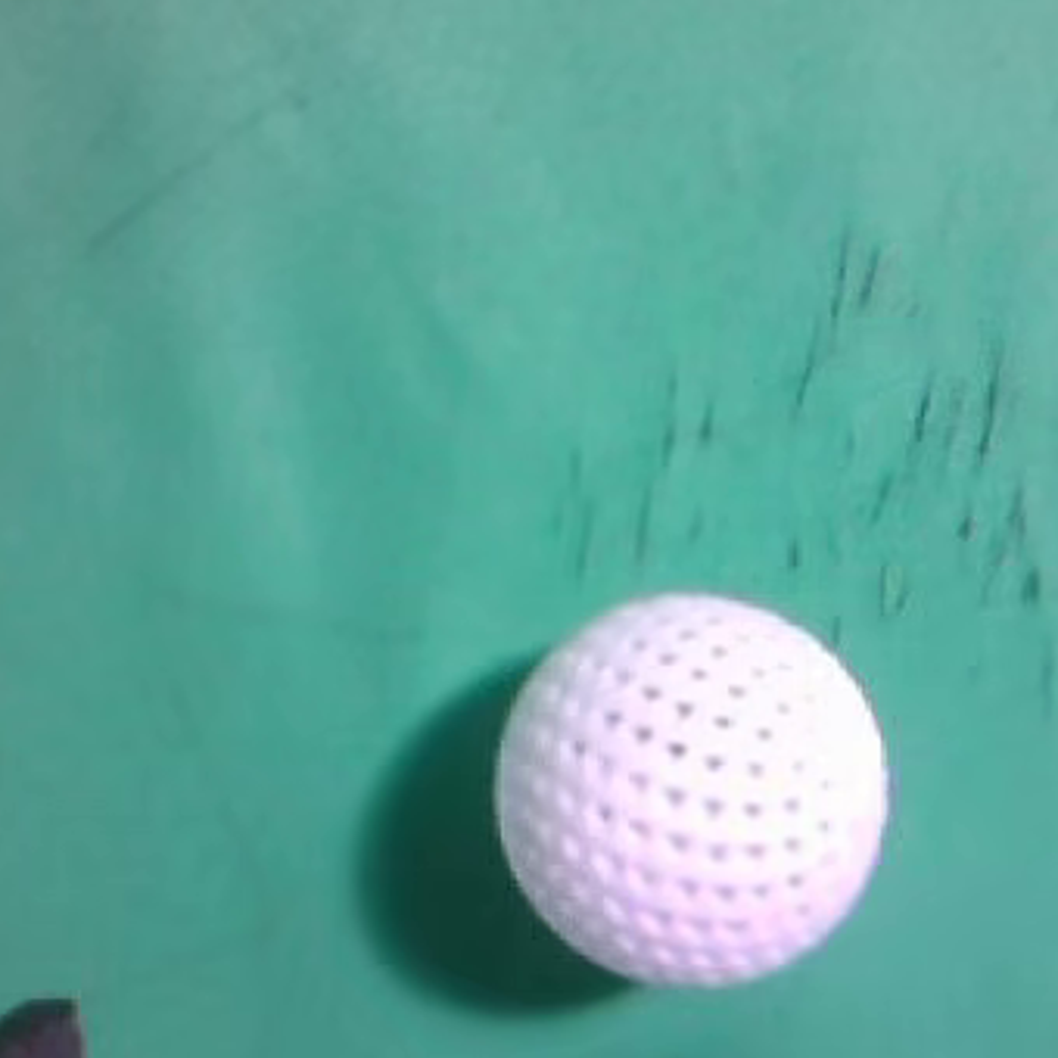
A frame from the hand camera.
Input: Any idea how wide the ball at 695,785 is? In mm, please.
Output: about 39 millimetres
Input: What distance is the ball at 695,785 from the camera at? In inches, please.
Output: about 5.6 inches
